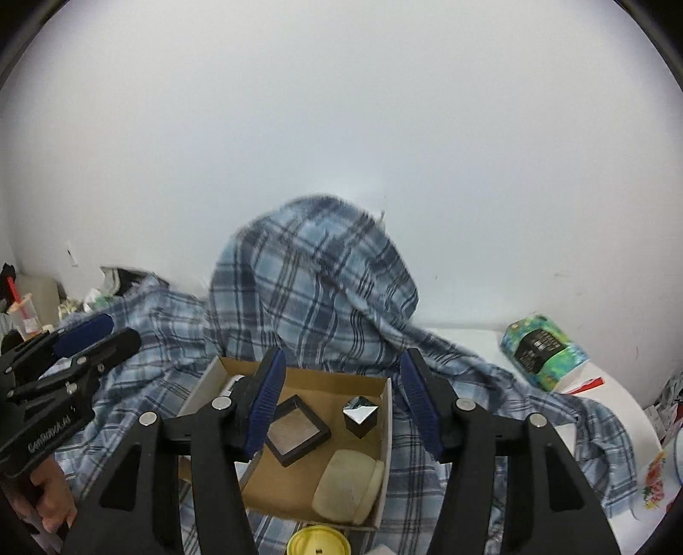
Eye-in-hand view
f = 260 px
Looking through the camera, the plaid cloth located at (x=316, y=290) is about 10.7 inches away.
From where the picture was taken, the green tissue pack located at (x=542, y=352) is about 11.2 inches away.
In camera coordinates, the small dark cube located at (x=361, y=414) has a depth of 10.0 inches.
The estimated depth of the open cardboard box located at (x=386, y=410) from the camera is 10.2 inches.
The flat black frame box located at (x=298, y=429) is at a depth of 10.9 inches.
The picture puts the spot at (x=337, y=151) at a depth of 13.1 inches.
